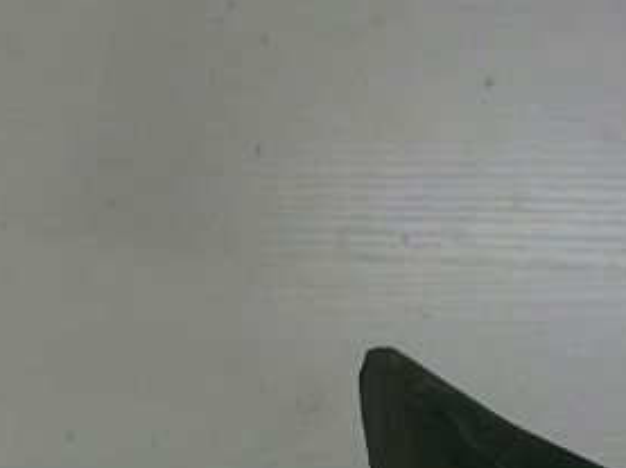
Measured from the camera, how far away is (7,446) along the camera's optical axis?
12.99 inches

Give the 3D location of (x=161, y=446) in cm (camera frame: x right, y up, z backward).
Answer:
(-5.6, -7.9, -32.7)

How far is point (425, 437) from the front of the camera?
11.3 centimetres

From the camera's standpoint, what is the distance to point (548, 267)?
1.081ft

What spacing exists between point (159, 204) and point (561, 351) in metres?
0.15

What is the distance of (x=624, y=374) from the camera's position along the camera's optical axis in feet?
1.06

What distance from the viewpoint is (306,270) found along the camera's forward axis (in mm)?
334

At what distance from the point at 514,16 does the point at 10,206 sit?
20.5 cm

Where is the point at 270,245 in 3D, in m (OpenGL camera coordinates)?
(-0.017, -0.004, -0.336)

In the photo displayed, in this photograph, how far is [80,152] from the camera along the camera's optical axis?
346mm

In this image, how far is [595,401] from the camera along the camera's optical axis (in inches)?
12.66

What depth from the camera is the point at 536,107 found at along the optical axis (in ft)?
1.11

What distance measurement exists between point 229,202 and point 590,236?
12.9cm

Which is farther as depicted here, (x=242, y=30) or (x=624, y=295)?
(x=242, y=30)

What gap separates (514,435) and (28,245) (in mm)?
271

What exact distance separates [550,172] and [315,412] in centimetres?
12.0

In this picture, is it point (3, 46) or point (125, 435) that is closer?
point (125, 435)

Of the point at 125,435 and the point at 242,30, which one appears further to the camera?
the point at 242,30

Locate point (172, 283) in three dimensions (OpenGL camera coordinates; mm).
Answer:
(-53, -19, -336)

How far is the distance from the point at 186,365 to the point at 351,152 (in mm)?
100

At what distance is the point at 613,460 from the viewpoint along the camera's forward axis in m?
0.32
